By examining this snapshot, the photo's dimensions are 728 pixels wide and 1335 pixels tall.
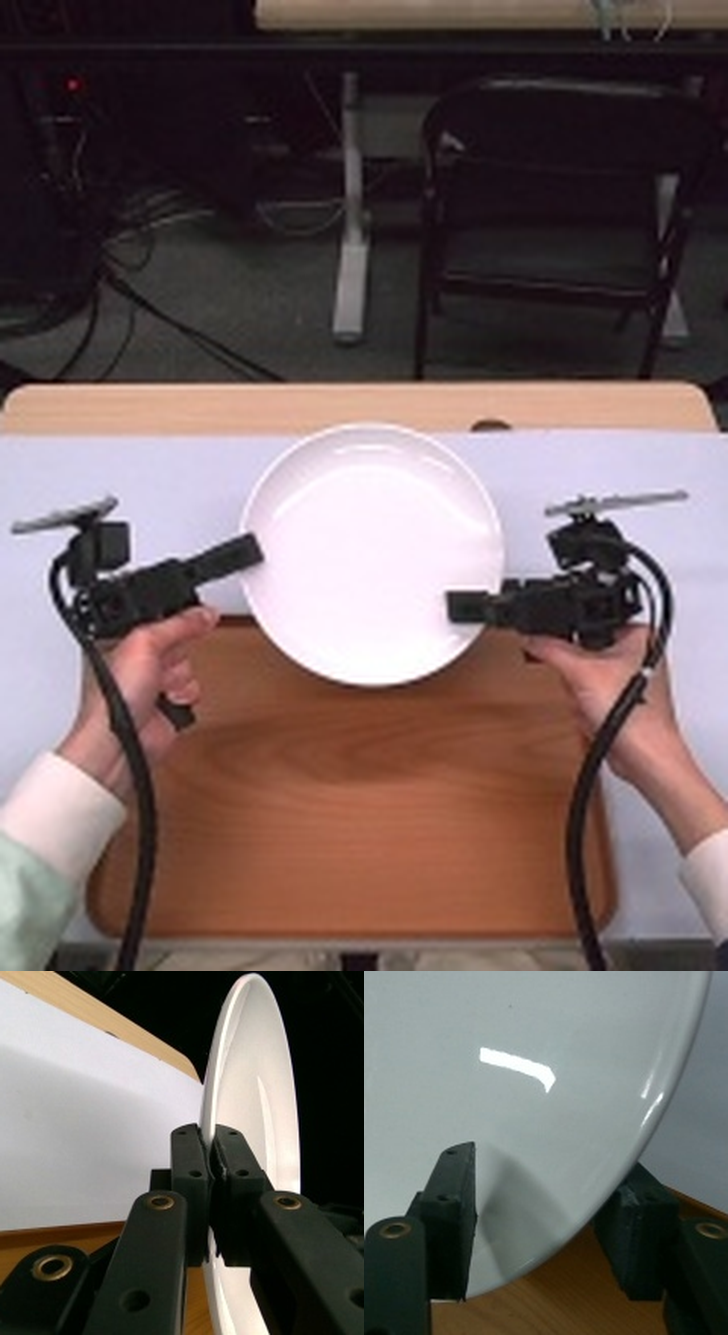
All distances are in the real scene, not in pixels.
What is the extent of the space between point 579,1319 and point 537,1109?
117 mm

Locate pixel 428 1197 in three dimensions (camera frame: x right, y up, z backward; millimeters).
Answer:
(-24, -9, -72)

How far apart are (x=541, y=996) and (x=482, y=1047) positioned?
3.5cm

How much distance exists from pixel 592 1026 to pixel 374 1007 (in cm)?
13.1

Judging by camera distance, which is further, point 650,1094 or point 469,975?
point 469,975

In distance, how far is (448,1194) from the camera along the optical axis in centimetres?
7.3

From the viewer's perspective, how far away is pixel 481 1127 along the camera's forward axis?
0.410ft

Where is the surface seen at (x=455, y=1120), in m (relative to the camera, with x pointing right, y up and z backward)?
(-0.036, 0.013, -0.139)

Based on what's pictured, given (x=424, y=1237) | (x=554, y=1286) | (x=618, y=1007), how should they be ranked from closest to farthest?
(x=424, y=1237), (x=618, y=1007), (x=554, y=1286)

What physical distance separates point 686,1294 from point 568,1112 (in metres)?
0.048

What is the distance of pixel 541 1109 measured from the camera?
10.0 cm

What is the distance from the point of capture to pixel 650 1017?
80 millimetres

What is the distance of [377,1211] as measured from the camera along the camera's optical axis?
158 mm

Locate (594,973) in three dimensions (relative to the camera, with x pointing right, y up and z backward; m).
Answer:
(0.012, 0.044, -0.089)

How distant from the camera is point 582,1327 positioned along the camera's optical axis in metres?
0.171

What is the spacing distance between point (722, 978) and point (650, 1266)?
239 mm

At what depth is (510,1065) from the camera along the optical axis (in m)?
0.116

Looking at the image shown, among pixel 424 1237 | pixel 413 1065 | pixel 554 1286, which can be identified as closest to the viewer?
pixel 424 1237

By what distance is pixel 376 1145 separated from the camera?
0.551 feet

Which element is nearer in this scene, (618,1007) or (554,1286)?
(618,1007)

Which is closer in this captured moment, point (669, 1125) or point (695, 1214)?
point (695, 1214)

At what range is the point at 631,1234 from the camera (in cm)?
7.6
